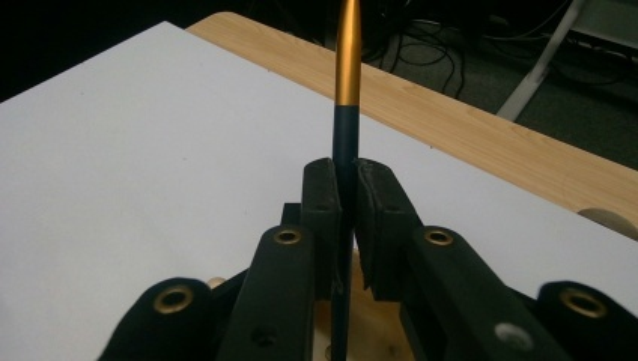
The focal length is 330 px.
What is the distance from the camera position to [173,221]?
0.837ft

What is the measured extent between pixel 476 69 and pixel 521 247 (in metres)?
1.50

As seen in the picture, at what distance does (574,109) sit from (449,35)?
2.249ft

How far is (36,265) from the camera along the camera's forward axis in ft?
0.77

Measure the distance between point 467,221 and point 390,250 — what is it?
19.4 cm

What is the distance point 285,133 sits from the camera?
1.018 ft

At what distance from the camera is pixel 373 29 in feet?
5.08

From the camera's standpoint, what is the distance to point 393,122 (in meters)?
0.34

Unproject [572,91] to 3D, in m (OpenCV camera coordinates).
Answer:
(1.101, -0.387, 1.406)

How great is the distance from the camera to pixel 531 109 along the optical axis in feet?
4.40

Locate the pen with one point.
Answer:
(346, 51)

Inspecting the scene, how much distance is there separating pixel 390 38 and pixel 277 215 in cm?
164.5

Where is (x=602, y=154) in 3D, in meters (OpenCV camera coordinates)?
(1.044, -0.096, 1.193)

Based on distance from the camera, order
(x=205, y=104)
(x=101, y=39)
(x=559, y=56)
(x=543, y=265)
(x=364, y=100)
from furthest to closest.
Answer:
(x=559, y=56) → (x=101, y=39) → (x=364, y=100) → (x=205, y=104) → (x=543, y=265)

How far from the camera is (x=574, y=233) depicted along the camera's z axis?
0.24 metres

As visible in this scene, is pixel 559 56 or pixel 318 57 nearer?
pixel 318 57

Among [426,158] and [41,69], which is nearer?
[426,158]

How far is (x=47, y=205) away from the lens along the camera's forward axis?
26.8 centimetres
